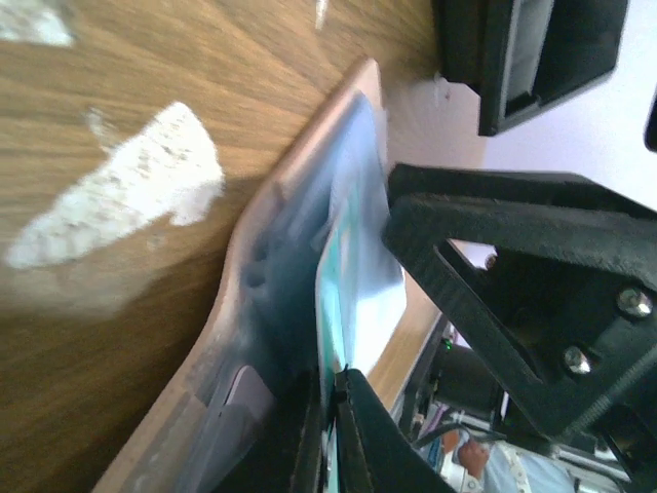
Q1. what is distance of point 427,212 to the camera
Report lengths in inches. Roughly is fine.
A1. About 4 inches

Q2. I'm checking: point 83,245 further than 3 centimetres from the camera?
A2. Yes

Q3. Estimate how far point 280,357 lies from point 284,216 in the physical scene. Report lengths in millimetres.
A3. About 32 millimetres

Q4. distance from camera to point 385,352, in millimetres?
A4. About 226 millimetres

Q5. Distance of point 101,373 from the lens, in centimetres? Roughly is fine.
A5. About 5 centimetres

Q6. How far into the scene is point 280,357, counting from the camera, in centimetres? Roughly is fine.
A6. About 9 centimetres

